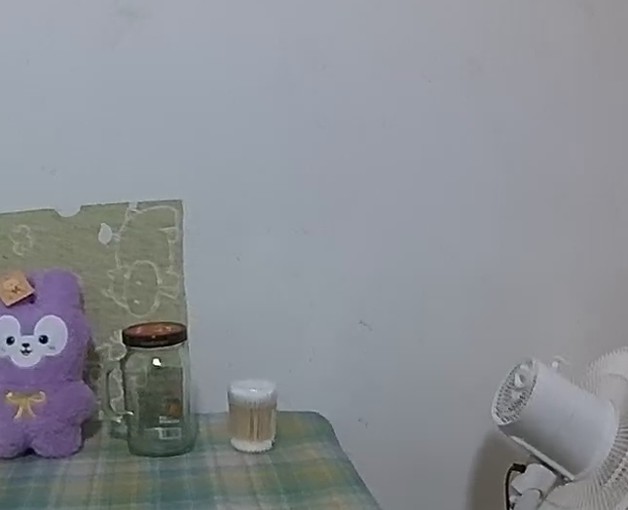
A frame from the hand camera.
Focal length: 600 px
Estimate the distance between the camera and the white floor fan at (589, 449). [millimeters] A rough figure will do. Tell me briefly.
680 millimetres, roughly.

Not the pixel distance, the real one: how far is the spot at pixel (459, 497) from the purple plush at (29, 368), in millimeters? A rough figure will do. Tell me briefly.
Around 666 millimetres.

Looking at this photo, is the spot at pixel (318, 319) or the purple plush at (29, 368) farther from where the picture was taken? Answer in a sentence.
I think the spot at pixel (318, 319).

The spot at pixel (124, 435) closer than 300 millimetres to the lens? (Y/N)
N

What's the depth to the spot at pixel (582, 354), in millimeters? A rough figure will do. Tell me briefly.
Estimated at 913 millimetres.

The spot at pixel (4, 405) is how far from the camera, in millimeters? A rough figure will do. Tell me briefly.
Maybe 588 millimetres.

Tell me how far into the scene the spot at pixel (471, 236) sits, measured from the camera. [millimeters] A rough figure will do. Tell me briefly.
Looks like 837 millimetres.

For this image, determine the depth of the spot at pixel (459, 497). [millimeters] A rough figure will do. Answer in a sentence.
The camera is 875 millimetres from the spot at pixel (459, 497).

